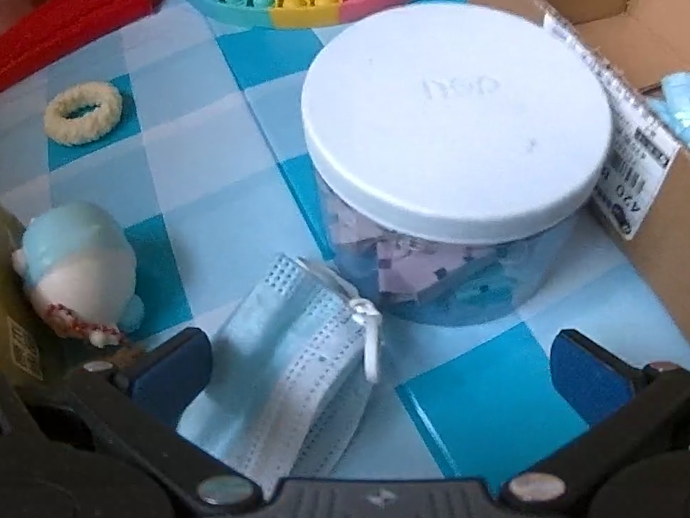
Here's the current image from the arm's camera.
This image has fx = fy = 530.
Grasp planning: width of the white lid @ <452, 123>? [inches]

3.7 inches.

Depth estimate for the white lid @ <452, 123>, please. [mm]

153 millimeters.

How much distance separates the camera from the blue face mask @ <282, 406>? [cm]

14.2 centimeters.

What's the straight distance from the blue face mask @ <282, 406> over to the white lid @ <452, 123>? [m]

0.095 meters.

